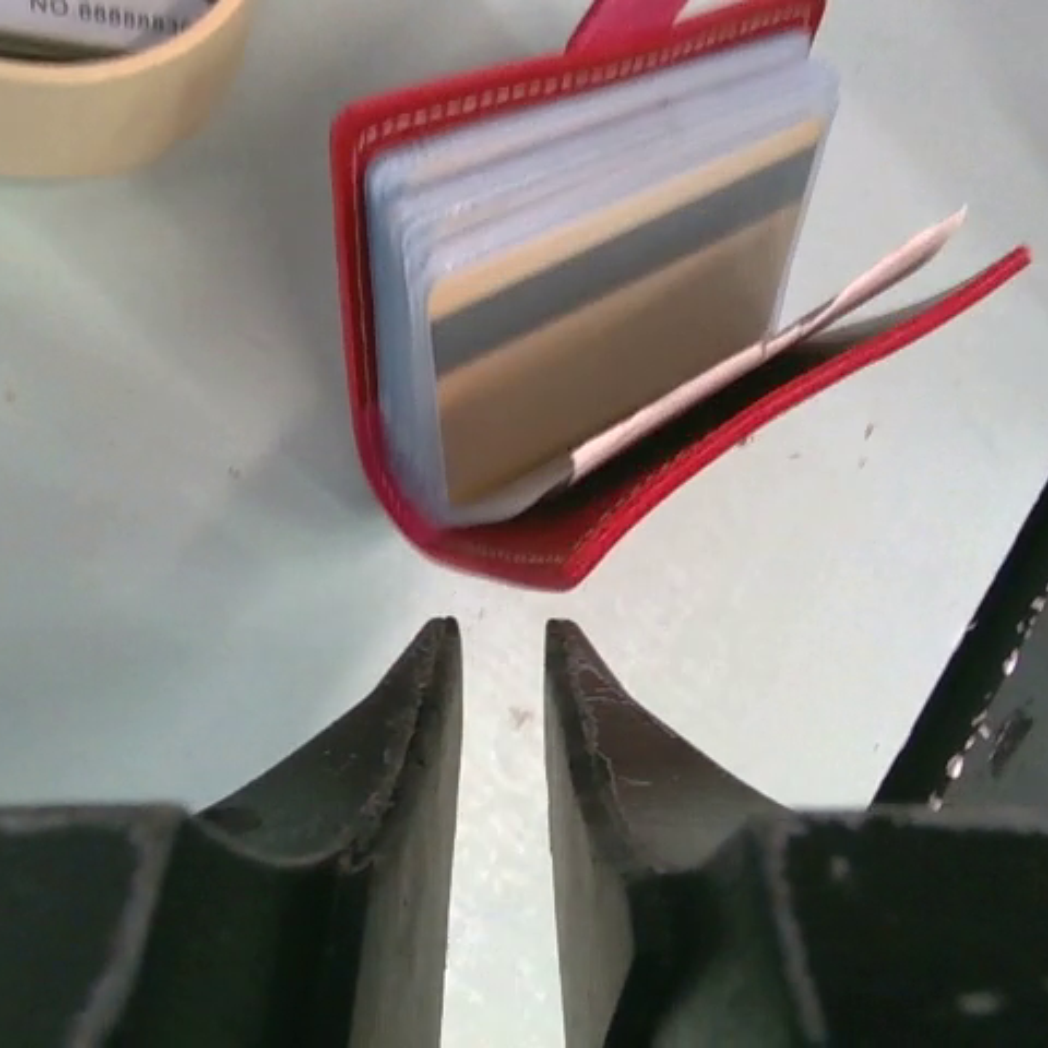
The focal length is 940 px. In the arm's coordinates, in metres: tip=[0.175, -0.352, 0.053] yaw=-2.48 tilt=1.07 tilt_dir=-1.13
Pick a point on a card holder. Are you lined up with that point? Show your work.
Card holder: at (536, 551)
Going straight down, the gripper lands at: (421, 645)
Offset right in the image ≈ 0.000 m
Offset up in the image ≈ 0.013 m
Image right, in the arm's axes = (cos(yaw), sin(yaw)) = (cos(-2.48), sin(-2.48)) = (-0.789, -0.614)
Image up, in the arm's axes = (-sin(yaw), cos(yaw)) = (0.614, -0.789)
Move = offset right × image right + offset up × image up = 0.000 × (-0.789, -0.614) + 0.013 × (0.614, -0.789) = (0.008, -0.010) m
New position = tip + move = (0.175, -0.352) + (0.008, -0.010) = (0.183, -0.362) m
Distance to move = √(0.008² + (-0.010)²) = 0.013 m
Lined up (within 0.02 m)? 0.013 < 0.02, so yes
